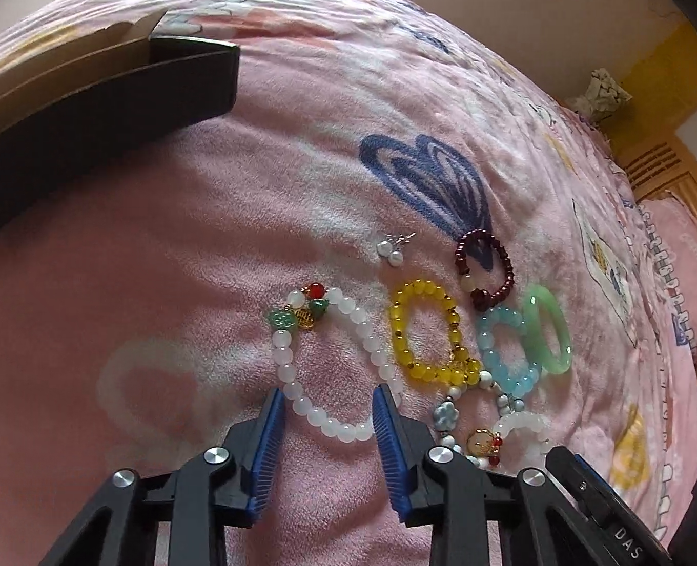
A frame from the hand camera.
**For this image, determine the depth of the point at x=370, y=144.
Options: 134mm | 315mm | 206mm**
206mm

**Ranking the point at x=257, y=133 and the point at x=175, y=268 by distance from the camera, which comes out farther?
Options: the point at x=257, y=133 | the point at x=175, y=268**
the point at x=257, y=133

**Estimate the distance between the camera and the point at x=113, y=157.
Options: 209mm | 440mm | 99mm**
99mm

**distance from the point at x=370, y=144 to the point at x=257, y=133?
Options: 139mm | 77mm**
77mm

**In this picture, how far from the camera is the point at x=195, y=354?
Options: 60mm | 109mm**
109mm

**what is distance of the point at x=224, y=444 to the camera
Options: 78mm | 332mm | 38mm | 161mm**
78mm

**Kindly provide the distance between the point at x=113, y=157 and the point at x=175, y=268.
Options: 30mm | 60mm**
60mm

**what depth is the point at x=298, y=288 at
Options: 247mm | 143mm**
143mm

